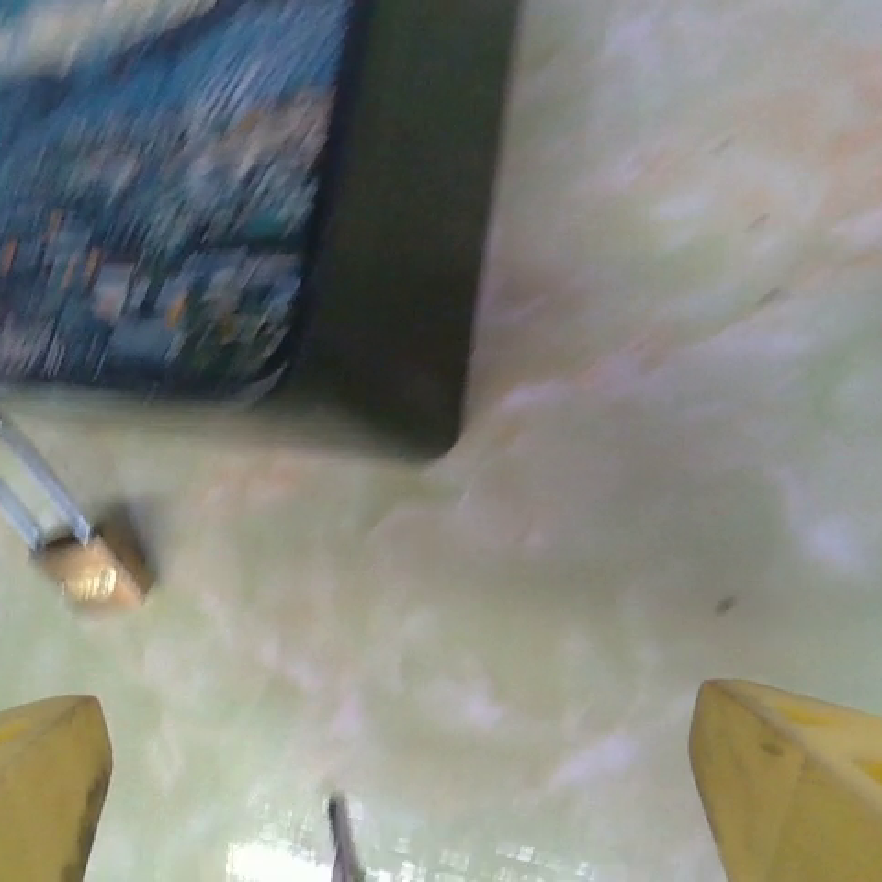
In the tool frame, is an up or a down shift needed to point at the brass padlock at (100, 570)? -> down
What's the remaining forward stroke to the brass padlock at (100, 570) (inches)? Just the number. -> 4.2
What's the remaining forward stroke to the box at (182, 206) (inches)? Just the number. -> 2.6
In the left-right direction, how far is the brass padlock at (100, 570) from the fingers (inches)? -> 3.4 left
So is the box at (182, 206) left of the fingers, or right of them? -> left
